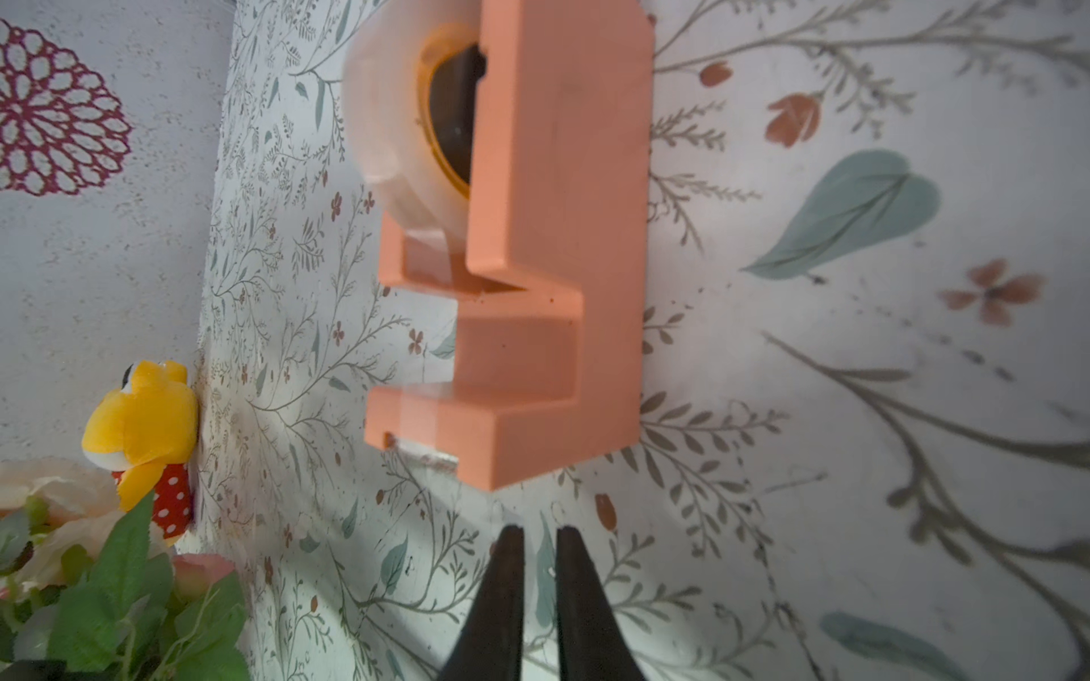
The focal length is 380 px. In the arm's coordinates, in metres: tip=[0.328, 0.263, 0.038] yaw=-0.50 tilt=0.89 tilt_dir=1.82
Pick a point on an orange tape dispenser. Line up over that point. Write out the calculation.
Orange tape dispenser: pixel (497, 95)
Where the gripper would land: (595, 526)
Offset right in the image: about 0.018 m (measured in the arm's xy plane; from this camera angle, the point appears left of the landing spot)
Offset up in the image: about 0.085 m
Image right, in the arm's axes = (cos(yaw), sin(yaw)) = (cos(-0.50), sin(-0.50)) = (0.878, -0.479)
Image up, in the arm's axes = (-sin(yaw), cos(yaw)) = (0.479, 0.878)
Move = offset right * image right + offset up * image up = 0.018 * (0.878, -0.479) + 0.085 * (0.479, 0.878) = (0.057, 0.066) m
Goal = tip + move = (0.328, 0.263) + (0.057, 0.066) = (0.385, 0.329) m
Distance to move = sqrt(0.057^2 + 0.066^2) = 0.087 m
Lined up already (within 0.02 m)? 0.087 >= 0.02, so no
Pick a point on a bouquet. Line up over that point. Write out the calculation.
Bouquet: pixel (108, 580)
Where the gripper would land: (595, 526)
Offset right in the image: about -0.208 m
Offset up in the image: about -0.045 m
Image right, in the arm's axes = (cos(yaw), sin(yaw)) = (cos(-0.50), sin(-0.50)) = (0.878, -0.479)
Image up, in the arm's axes = (-sin(yaw), cos(yaw)) = (0.479, 0.878)
Move = offset right * image right + offset up * image up = -0.208 * (0.878, -0.479) + (-0.045) * (0.479, 0.878) = (-0.204, 0.060) m
Goal = tip + move = (0.328, 0.263) + (-0.204, 0.060) = (0.124, 0.323) m
Distance to move = sqrt((-0.204)^2 + 0.060^2) = 0.213 m
Lined up already (within 0.02 m)? 0.213 >= 0.02, so no
